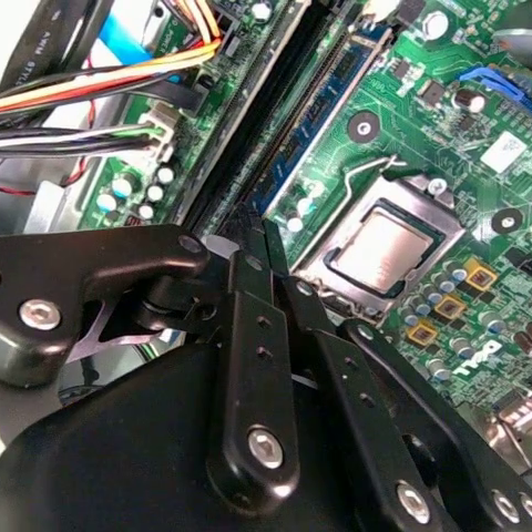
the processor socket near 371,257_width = 0.057 m.
